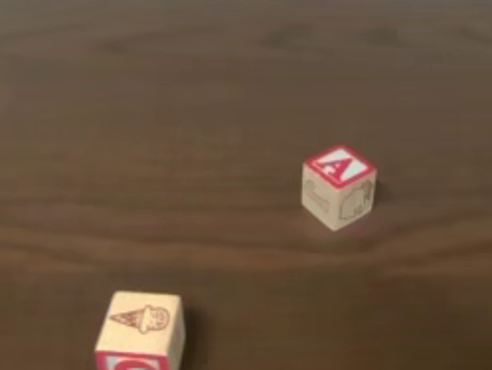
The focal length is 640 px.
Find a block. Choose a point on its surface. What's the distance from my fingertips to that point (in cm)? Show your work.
Where the fingertips would meet: pixel (263, 336), depth ≈ 9.5 cm
Block: pixel (338, 186), depth ≈ 33.9 cm
Ahead = object depth - fingertip depth = 33.9 - 9.5 = 24.4 cm
Right of the fingertips ≈ 3.9 cm
Down from the fingertips ≈ 1.1 cm
Straight-line distance = √(ahead² + right² + down²) = √(24.4² + 3.9² + 1.1²) = 24.7 cm
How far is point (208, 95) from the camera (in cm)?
46.8
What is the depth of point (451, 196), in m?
0.378
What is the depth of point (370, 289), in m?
0.319
